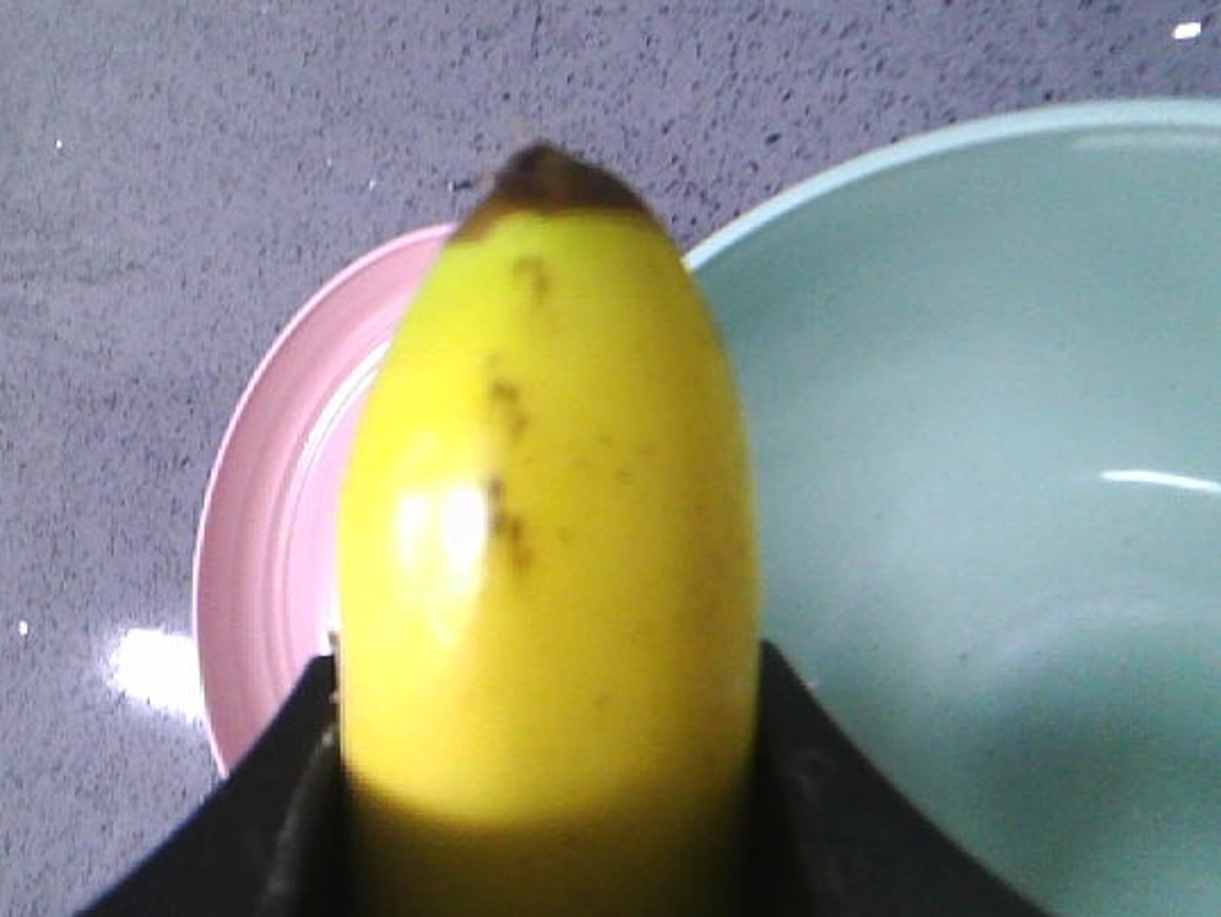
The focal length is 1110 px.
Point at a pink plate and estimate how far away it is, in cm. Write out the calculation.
Pixel: (264, 586)
Edges: (215, 756), (355, 265)
Span in the image = √((355 - 215)² + (756 - 265)²) = 511 px
Actual span ≈ 16.7 cm
Depth = focal length · actual span / span in the image = 1110 · 16.7 / 511 = 36.3 cm
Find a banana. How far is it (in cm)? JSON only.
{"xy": [548, 539], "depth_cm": 7.8}
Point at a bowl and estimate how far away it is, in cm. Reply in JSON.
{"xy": [972, 318], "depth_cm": 19.6}
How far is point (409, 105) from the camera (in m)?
0.410
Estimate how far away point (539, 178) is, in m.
0.094
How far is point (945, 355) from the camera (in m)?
0.206
